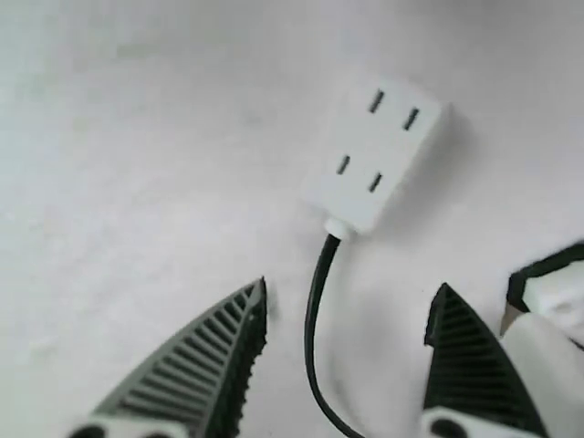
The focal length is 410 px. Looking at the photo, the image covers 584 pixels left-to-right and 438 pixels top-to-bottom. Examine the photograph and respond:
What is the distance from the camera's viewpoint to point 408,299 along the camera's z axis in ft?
0.568

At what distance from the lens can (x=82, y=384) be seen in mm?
227

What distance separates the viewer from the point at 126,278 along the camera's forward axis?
0.200 m

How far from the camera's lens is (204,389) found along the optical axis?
87 millimetres

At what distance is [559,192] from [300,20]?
114 millimetres

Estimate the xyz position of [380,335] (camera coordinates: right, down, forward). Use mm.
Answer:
(38, 50, 180)

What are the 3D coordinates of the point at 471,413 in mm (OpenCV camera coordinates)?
(34, 37, 79)

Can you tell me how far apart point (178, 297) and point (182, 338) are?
0.102 m

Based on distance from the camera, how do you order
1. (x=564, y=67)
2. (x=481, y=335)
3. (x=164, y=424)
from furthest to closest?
(x=564, y=67) → (x=481, y=335) → (x=164, y=424)

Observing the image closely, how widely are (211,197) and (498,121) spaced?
116mm

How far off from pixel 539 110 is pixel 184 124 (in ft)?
0.441

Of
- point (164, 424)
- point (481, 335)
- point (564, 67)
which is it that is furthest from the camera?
point (564, 67)

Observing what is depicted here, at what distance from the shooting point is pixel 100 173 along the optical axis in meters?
0.186

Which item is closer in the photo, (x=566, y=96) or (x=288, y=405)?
(x=566, y=96)

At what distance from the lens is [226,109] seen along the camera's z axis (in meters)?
0.167

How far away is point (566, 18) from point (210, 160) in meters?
0.137

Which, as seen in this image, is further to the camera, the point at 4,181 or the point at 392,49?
the point at 4,181

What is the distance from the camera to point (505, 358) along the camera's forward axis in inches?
3.62

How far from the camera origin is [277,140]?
16.6 cm

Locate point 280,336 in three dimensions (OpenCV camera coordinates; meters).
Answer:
(-0.005, 0.054, 0.191)

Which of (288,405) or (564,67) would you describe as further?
(288,405)

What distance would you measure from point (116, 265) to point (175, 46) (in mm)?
104

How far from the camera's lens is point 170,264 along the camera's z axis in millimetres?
192
